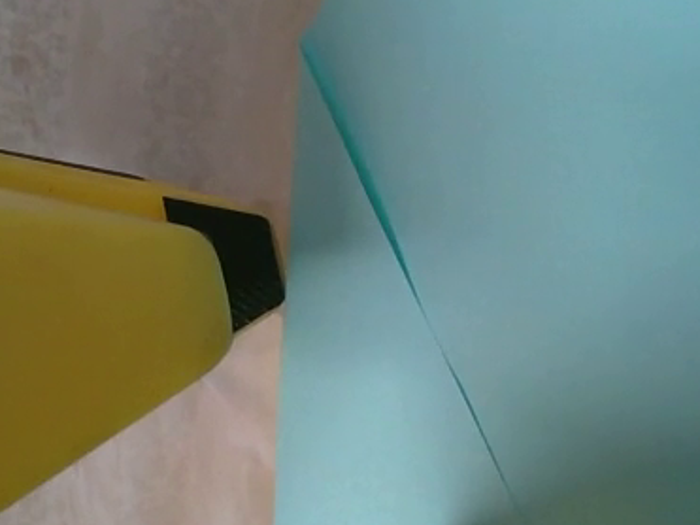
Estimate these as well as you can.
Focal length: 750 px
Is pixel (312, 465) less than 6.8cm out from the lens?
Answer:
no
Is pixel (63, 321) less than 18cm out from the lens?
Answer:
yes
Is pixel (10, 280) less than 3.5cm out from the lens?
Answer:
no
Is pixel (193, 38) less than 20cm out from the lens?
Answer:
yes
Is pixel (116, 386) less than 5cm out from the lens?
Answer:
no
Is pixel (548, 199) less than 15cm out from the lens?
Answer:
yes
